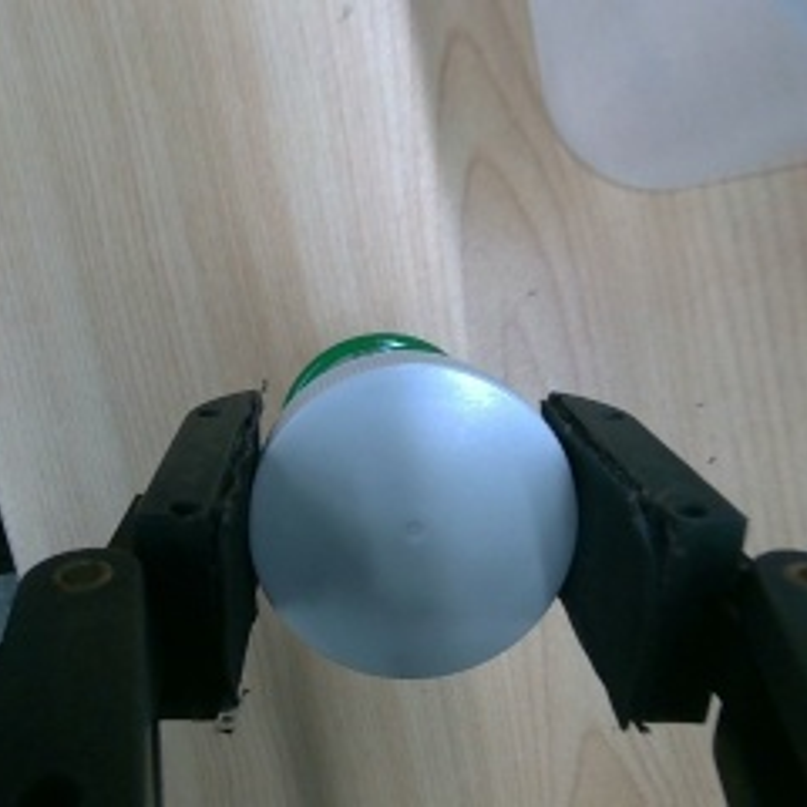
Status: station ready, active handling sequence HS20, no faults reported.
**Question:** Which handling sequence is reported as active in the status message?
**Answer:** The active handling sequence is HS20.

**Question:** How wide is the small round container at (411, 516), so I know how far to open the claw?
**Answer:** Looks like 3.9 cm.

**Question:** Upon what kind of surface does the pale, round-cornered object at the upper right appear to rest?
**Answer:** A light wood-grain surface

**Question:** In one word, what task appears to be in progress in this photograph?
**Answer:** Grasping

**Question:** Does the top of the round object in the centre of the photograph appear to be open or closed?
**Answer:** Closed on top

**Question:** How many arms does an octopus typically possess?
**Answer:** An octopus typically possesses eight arms.

